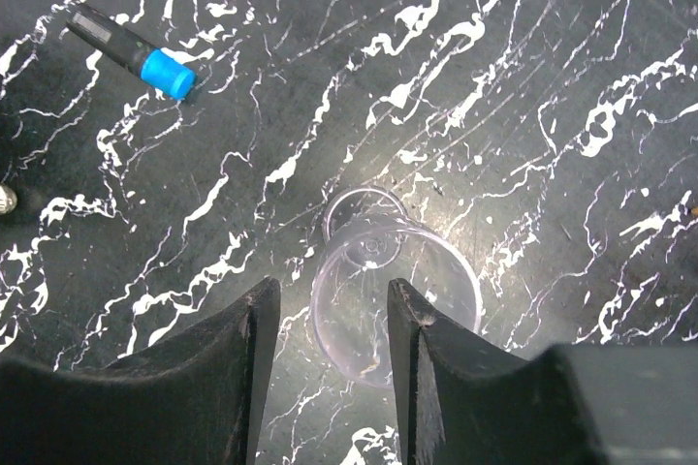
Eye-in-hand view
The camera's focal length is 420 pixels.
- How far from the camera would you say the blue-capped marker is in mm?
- 319 mm
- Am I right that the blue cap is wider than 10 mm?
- yep
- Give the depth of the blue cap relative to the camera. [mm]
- 319 mm
